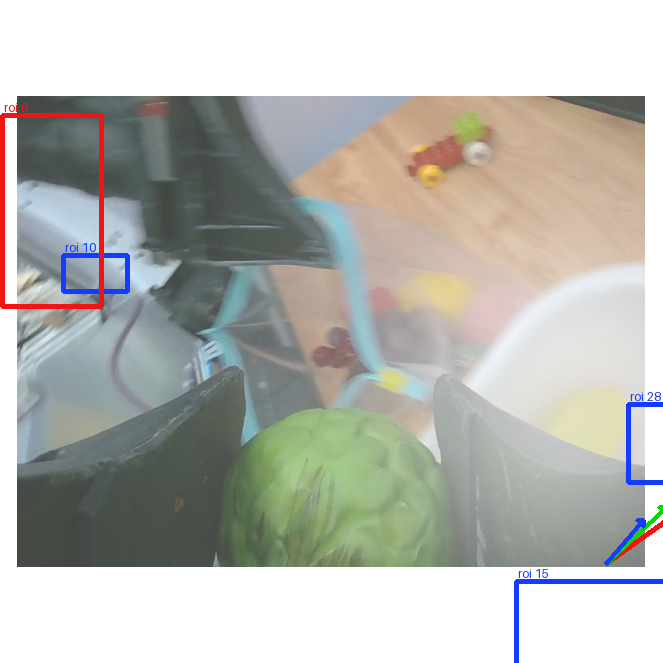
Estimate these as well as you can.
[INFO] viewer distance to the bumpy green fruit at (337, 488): 0.09 meters
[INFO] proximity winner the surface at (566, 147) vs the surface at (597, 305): The surface at (597, 305)
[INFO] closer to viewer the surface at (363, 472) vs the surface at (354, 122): The surface at (363, 472)
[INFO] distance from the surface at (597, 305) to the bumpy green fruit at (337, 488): 0.23 meters
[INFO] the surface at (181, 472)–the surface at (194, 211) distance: 0.16 meters
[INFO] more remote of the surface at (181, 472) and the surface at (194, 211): The surface at (194, 211)
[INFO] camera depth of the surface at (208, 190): 0.22 meters
